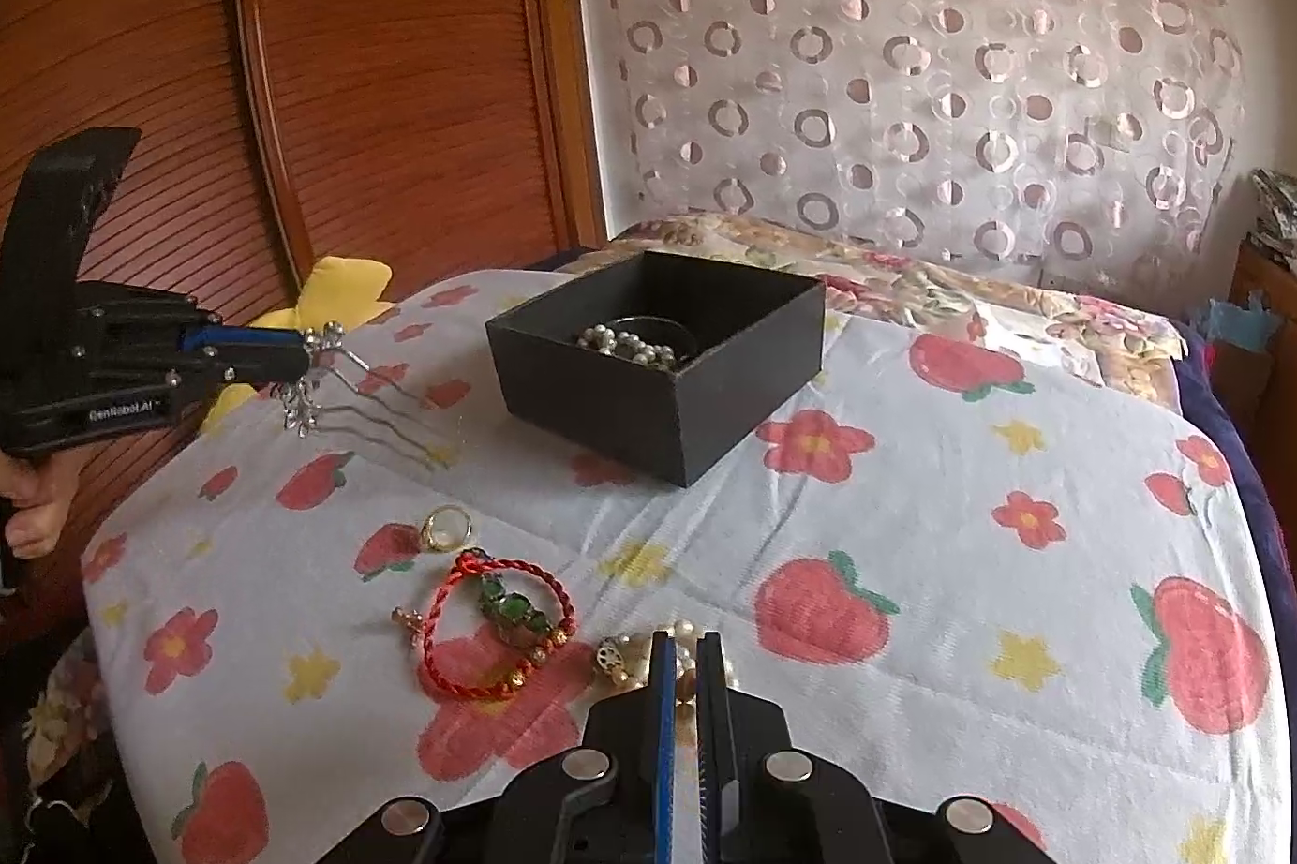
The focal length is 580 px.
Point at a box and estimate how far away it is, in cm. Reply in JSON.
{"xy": [679, 402], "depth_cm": 21.6}
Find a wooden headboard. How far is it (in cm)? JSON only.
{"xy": [389, 65], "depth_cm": 70.7}
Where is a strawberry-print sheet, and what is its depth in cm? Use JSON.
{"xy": [970, 533], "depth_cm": 21.7}
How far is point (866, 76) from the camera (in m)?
1.45
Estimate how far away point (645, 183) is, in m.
2.06
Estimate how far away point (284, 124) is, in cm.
58.9
